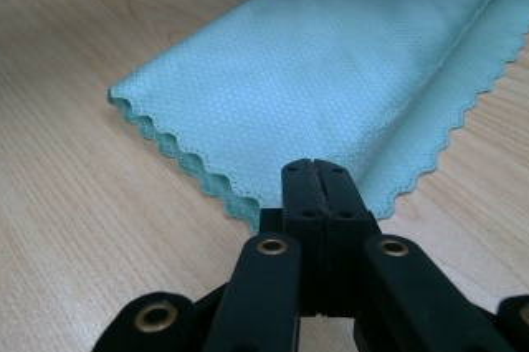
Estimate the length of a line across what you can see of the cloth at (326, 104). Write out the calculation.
Physical size ≈ 15.5 cm
Edges: (116, 104), (473, 104)
Size in the image = 473 - 116 = 357 px
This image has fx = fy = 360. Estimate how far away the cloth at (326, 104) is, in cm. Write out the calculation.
Depth = focal length × physical size / size in the image = 360 × 15.5 / 357 = 15.6 cm
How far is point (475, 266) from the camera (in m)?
0.114
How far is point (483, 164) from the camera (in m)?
0.136
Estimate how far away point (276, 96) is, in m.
0.159
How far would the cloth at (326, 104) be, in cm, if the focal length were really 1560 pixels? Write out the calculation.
Depth = focal length × physical size / size in the image = 1560 × 15.5 / 357 = 67.7 cm
